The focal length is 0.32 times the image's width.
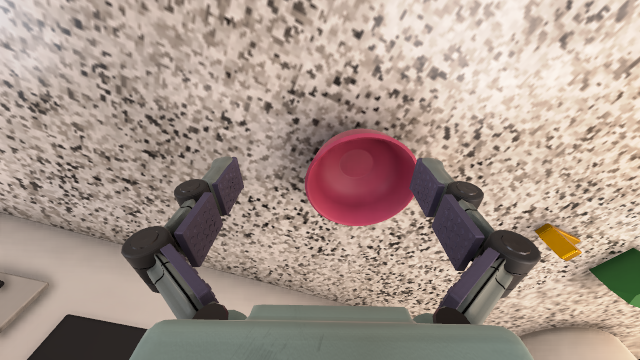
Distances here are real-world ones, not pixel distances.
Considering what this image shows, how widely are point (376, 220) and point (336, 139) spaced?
0.268 feet

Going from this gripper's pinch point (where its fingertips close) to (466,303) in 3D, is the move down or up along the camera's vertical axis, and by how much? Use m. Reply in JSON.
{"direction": "down", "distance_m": 0.042}

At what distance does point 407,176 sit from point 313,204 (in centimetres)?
7.7

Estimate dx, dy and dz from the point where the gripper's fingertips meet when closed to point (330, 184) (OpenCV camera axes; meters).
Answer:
(0.005, 0.009, 0.062)

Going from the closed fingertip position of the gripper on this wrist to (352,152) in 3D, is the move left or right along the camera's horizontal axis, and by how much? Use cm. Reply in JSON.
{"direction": "right", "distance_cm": 2.4}

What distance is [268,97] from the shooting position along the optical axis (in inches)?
6.80

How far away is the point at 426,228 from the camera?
25.2 centimetres

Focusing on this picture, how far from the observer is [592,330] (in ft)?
1.20

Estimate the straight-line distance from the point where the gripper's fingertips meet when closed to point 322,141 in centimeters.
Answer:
6.0

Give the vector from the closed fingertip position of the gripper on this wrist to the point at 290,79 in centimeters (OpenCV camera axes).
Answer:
(-2.6, -6.9, 2.5)

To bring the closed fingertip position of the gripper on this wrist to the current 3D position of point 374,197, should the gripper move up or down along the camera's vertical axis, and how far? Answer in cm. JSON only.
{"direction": "down", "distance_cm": 2.1}

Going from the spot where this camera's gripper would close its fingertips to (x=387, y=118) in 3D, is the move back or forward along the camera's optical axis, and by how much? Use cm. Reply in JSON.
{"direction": "forward", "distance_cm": 4.1}

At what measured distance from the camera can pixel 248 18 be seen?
14.5 centimetres

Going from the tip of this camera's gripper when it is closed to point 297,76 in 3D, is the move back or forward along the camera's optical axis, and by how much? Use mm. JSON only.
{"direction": "forward", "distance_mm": 24}

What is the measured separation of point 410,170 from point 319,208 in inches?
3.00

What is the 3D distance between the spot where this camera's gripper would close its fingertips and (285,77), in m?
0.08

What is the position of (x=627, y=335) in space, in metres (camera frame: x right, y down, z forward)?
(0.546, 0.276, 0.399)

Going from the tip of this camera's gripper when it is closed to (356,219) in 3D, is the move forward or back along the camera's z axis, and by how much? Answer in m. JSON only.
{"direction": "forward", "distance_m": 0.055}

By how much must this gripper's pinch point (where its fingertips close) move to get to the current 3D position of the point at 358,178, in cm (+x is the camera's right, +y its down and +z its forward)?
(3.1, 0.4, 6.6)

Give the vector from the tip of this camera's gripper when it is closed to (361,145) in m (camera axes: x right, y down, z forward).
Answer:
(0.030, -0.023, 0.045)
